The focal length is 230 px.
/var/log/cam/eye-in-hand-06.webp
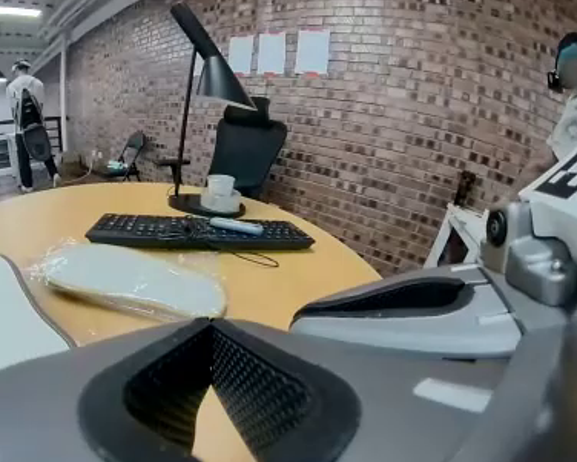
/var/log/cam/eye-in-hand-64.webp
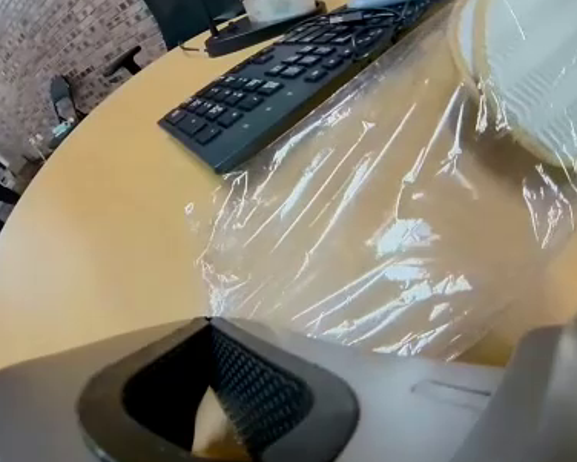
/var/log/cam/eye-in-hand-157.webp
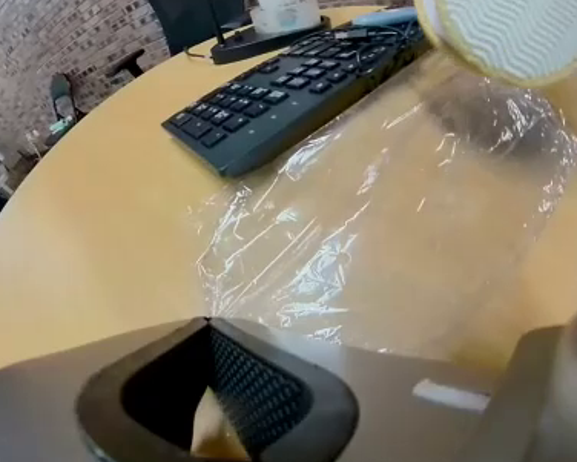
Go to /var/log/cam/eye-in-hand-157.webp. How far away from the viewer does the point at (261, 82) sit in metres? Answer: The camera is 0.19 m from the point at (261, 82).
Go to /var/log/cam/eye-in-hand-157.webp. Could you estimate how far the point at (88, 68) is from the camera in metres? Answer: The depth is 1.10 m.
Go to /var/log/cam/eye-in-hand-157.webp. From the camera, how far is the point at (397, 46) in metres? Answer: It's 0.18 m away.
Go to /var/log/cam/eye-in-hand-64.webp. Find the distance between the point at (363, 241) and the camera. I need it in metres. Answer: I'd say 0.11 m.
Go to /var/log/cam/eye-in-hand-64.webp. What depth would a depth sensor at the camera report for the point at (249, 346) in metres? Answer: It's about 0.09 m away.
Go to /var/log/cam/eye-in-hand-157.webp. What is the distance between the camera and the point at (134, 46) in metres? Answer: 1.06 m from the camera.
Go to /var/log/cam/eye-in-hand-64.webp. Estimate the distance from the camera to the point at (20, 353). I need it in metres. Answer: Around 0.11 m.
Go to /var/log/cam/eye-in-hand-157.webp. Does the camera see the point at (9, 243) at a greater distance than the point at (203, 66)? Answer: no
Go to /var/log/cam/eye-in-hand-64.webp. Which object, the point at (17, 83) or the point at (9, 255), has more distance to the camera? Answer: the point at (17, 83)
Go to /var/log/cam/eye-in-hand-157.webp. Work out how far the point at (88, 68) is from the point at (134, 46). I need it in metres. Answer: I'd say 0.52 m.
